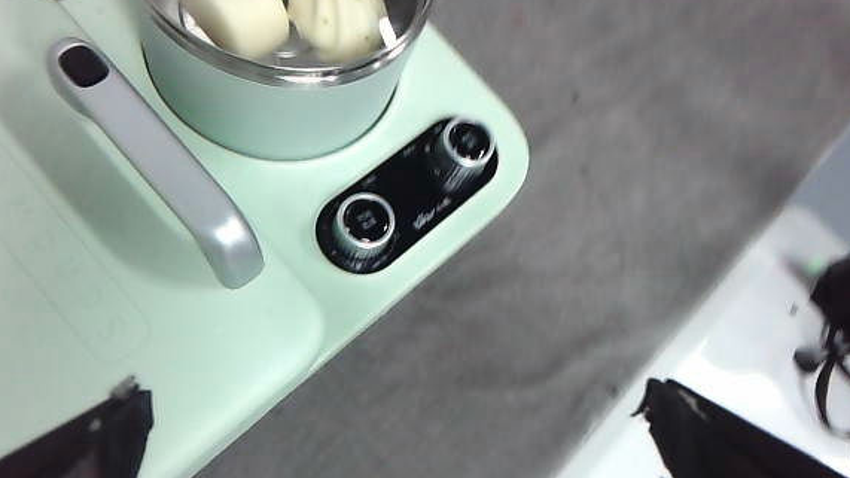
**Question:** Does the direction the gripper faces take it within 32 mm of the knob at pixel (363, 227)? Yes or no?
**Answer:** No

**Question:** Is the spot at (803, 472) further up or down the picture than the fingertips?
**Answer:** Down

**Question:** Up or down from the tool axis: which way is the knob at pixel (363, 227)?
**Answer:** Down

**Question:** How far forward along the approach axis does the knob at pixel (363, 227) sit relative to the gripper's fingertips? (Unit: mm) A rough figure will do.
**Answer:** Approx. 247 mm

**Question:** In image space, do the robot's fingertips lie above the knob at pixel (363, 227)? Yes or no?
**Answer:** No

